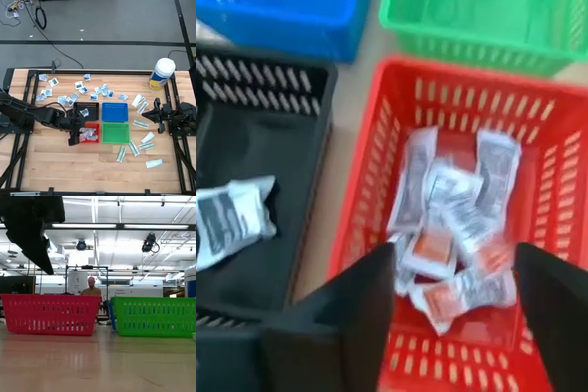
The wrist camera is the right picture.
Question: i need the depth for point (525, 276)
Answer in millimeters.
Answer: 94

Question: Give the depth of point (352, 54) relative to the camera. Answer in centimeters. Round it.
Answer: 23

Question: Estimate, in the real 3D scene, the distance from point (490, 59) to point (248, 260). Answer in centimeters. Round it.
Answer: 18

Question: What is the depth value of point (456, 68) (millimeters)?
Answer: 173

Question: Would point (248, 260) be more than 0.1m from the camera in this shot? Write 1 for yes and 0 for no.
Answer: 1

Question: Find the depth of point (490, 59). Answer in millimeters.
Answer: 189

